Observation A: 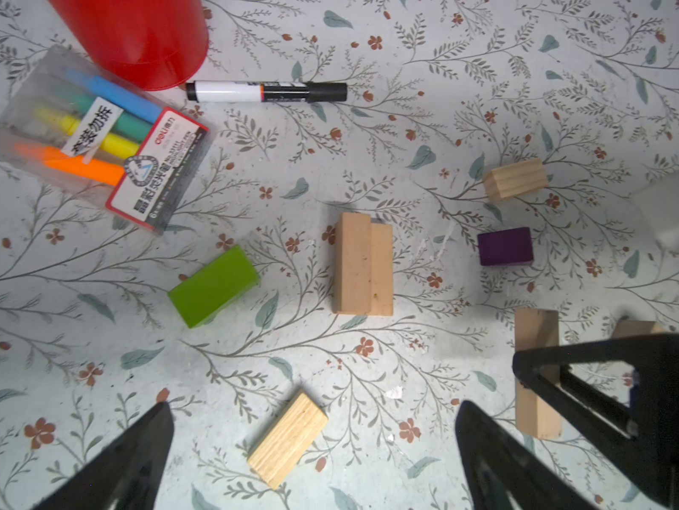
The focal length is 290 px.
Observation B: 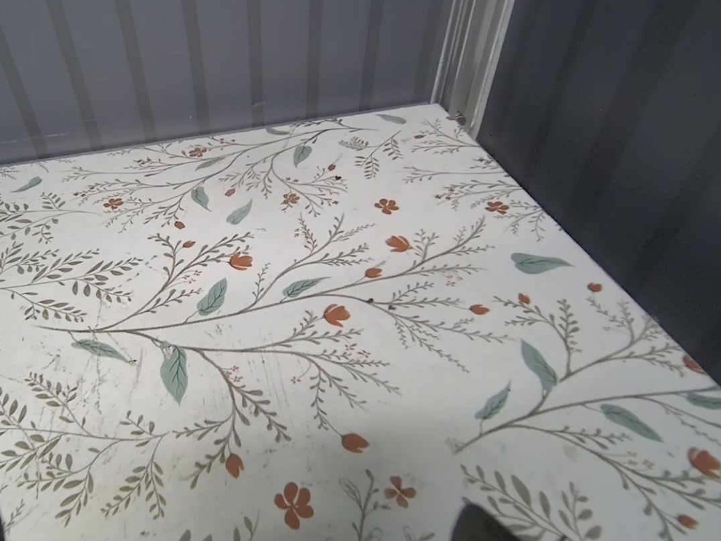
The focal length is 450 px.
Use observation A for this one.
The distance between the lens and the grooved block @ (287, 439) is 21.2 cm.
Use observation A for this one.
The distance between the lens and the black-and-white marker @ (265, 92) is 25.2 cm.
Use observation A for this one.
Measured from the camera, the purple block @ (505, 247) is 28.3 cm away.
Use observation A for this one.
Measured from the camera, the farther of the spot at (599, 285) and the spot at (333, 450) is the spot at (599, 285).
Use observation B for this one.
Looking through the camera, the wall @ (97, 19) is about 34.2 cm away.
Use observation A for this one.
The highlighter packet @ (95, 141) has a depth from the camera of 20.6 cm.
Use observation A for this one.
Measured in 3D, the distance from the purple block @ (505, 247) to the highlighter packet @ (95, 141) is 36.0 cm.
